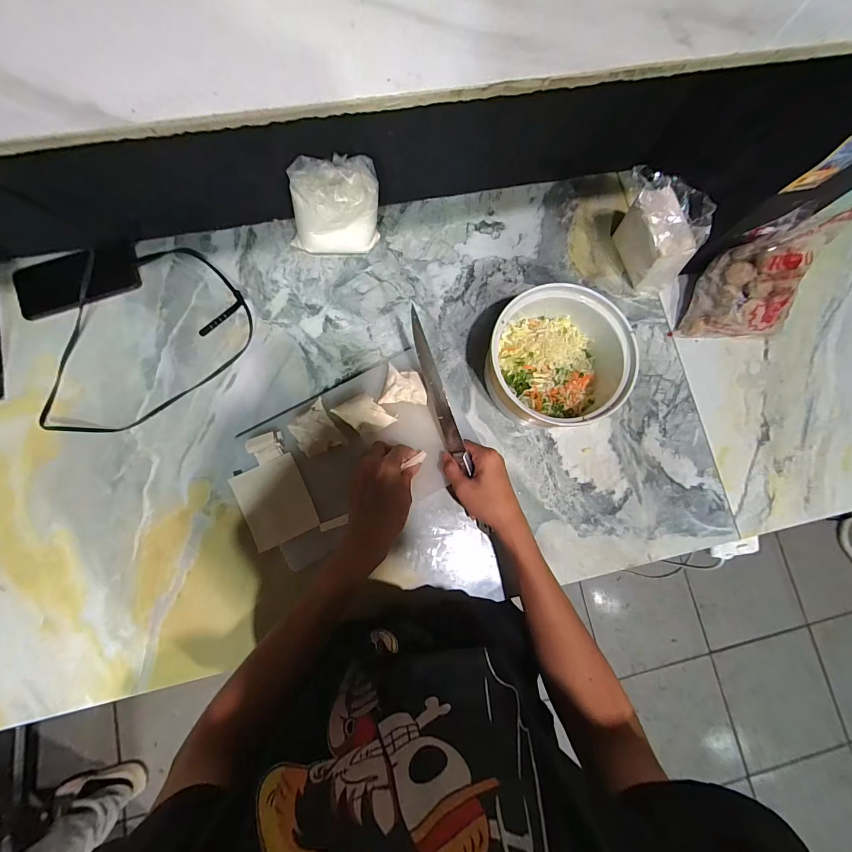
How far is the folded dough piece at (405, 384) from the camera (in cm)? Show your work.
Edge pixels: (378, 399), (427, 399)
Real size ≈ 6.6 cm
Size in the image = 427 - 378 = 49 px
Focal length ≈ 370 px
Distance = focal length × real size / size in the image = 370 × 6.6 / 49 = 49.8 cm
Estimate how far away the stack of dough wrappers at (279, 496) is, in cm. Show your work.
Edge pixels: (258, 465), (290, 540)
Real size ≈ 10.6 cm
Size in the image = √((290 - 258)² + (540 - 465)²) = 82 px
Distance = focal length × real size / size in the image = 370 × 10.6 / 82 = 47.8 cm
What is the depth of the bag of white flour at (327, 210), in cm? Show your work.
Edge pixels: (334, 154), (333, 255)
Real size ≈ 13.4 cm
Size in the image = √((334 - 333)² + (255 - 154)²) = 101 px
Distance = focal length × real size / size in the image = 370 × 13.4 / 101 = 49.1 cm
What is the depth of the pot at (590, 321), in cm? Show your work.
Edge pixels: (486, 357), (639, 358)
Real size ≈ 20.4 cm
Size in the image = √((639 - 486)² + (358 - 357)²) = 153 px
Distance = focal length × real size / size in the image = 370 × 20.4 / 153 = 49.3 cm
